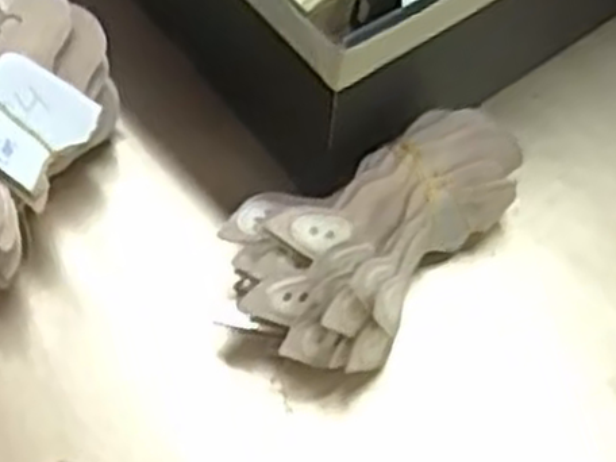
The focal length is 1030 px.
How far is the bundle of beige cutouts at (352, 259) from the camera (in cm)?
44.5
